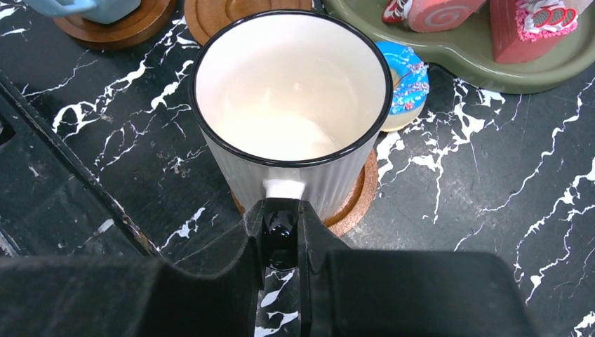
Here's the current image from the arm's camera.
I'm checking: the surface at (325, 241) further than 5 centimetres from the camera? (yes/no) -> Yes.
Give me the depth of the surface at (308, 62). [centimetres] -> 16
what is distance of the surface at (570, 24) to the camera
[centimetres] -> 22
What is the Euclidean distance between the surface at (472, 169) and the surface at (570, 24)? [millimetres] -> 125
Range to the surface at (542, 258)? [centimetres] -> 22
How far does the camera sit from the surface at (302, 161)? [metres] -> 0.11
